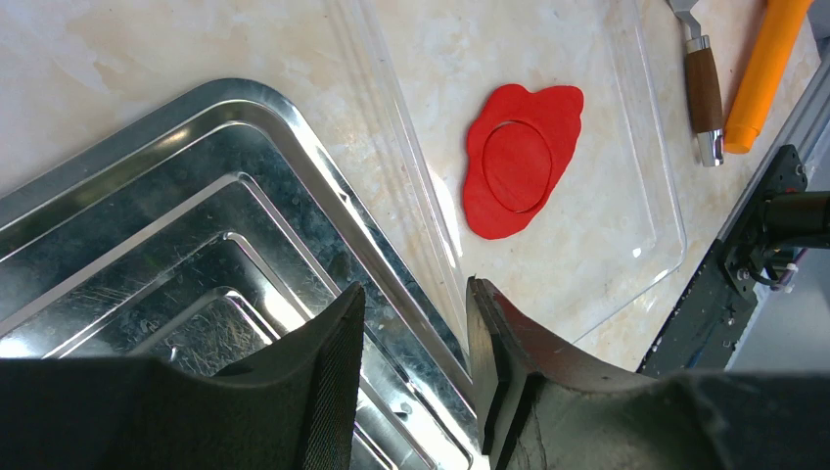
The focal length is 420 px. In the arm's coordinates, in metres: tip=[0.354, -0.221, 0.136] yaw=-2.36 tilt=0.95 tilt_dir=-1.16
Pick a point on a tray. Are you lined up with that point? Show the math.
Tray: pixel (148, 195)
Spot straight below the gripper: (334, 265)
Error right in the image: about -0.095 m
Error up in the image: about 0.038 m
Image right, in the arm's axes = (cos(yaw), sin(yaw)) = (cos(-2.36), sin(-2.36)) = (-0.710, -0.704)
Image up, in the arm's axes = (-sin(yaw), cos(yaw)) = (0.704, -0.710)
Move = error right * image right + error up * image up = -0.095 * (-0.710, -0.704) + 0.038 * (0.704, -0.710) = (0.094, 0.040) m
Goal = tip + move = (0.354, -0.221) + (0.094, 0.040) = (0.448, -0.181) m
Distance to move = sqrt(0.094^2 + 0.040^2) = 0.102 m
Lined up (within 0.02 m)? 0.102 >= 0.02, so no
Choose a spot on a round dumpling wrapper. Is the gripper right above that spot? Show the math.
Round dumpling wrapper: pixel (517, 164)
Spot straight below the gripper: (334, 265)
Error right in the image: about 0.135 m
Error up in the image: about 0.071 m
Image right, in the arm's axes = (cos(yaw), sin(yaw)) = (cos(-2.36), sin(-2.36)) = (-0.710, -0.704)
Image up, in the arm's axes = (-sin(yaw), cos(yaw)) = (0.704, -0.710)
Move = error right * image right + error up * image up = 0.135 * (-0.710, -0.704) + 0.071 * (0.704, -0.710) = (-0.046, -0.145) m
Goal = tip + move = (0.354, -0.221) + (-0.046, -0.145) = (0.308, -0.366) m
Distance to move = sqrt((-0.046)^2 + (-0.145)^2) = 0.152 m
Lined up (within 0.02 m)? 0.152 >= 0.02, so no
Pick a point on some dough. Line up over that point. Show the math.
Dough: pixel (559, 105)
Spot straight below the gripper: (334, 265)
Error right in the image: about 0.177 m
Error up in the image: about 0.120 m
Image right, in the arm's axes = (cos(yaw), sin(yaw)) = (cos(-2.36), sin(-2.36)) = (-0.710, -0.704)
Image up, in the arm's axes = (-sin(yaw), cos(yaw)) = (0.704, -0.710)
Move = error right * image right + error up * image up = 0.177 * (-0.710, -0.704) + 0.120 * (0.704, -0.710) = (-0.041, -0.210) m
Goal = tip + move = (0.354, -0.221) + (-0.041, -0.210) = (0.313, -0.431) m
Distance to move = sqrt((-0.041)^2 + (-0.210)^2) = 0.214 m
Lined up before moving (within 0.02 m)? 0.214 >= 0.02, so no
